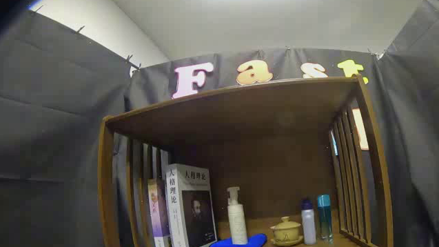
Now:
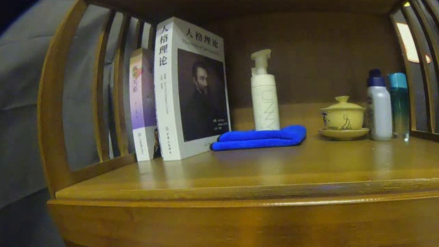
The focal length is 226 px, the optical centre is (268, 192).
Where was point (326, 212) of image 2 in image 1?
out of view
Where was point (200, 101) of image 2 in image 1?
[197, 223]
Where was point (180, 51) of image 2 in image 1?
[183, 192]
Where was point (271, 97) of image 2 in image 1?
[241, 221]
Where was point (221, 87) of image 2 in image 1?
[209, 209]
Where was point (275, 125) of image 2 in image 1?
[243, 239]
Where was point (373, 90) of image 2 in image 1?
[303, 213]
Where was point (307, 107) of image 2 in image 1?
[266, 220]
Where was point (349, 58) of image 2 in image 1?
[295, 180]
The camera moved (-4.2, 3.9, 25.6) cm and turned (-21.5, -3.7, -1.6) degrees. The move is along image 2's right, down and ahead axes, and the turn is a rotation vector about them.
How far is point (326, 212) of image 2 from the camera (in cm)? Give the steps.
Match in image 1: out of view, so can't triangulate
Depth by eye ≈ 13.0 cm
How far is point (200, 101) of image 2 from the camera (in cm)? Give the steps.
Match in image 1: (197, 223)
Lens distortion: too large to triangulate
Depth by eye ≈ 32.6 cm
